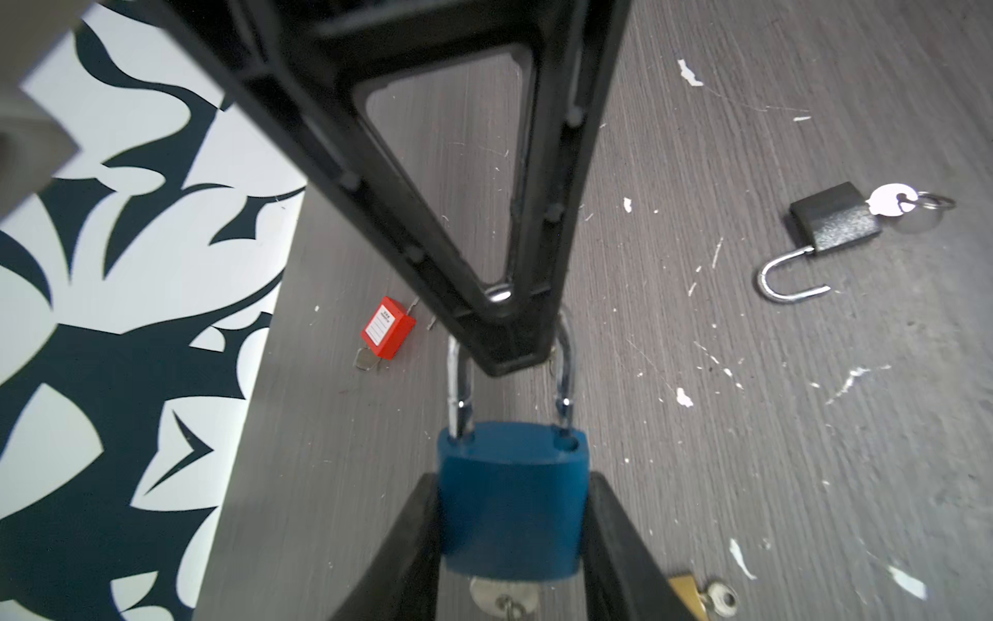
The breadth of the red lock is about 39 millimeters.
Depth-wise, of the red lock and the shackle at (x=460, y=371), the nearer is the shackle.
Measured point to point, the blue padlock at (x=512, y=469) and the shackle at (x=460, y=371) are 25 millimeters apart.
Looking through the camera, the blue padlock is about 81 millimeters away.
